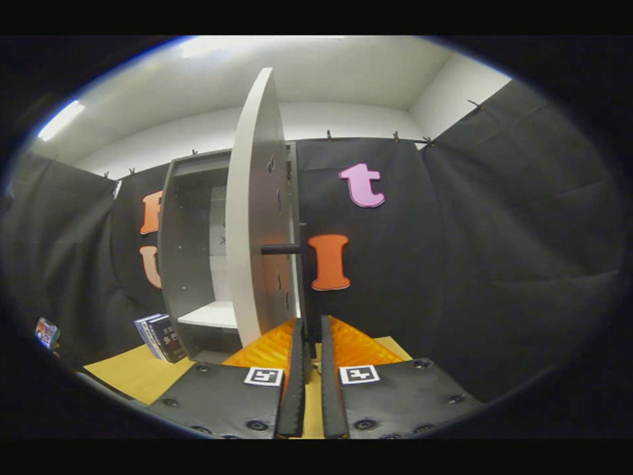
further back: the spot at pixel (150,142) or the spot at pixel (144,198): The spot at pixel (150,142)
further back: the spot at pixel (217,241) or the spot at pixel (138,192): The spot at pixel (138,192)
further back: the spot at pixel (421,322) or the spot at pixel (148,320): The spot at pixel (421,322)
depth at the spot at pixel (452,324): 33.7 in
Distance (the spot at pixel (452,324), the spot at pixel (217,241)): 46.5 in
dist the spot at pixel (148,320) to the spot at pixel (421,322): 48.5 in
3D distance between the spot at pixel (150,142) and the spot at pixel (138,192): 44.3 in
